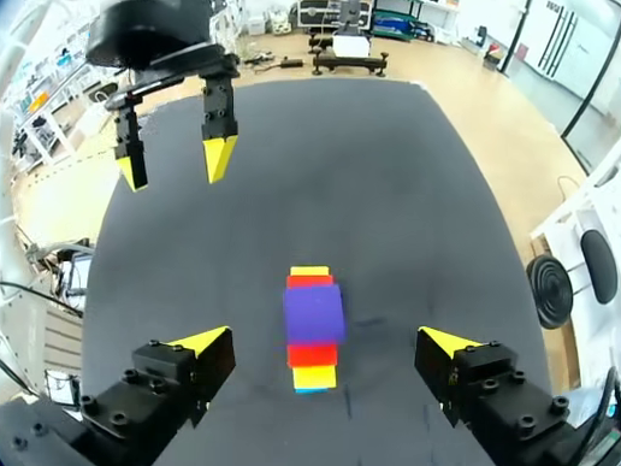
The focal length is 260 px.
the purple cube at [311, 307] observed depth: 0.158 m
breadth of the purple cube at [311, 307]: 0.036 m
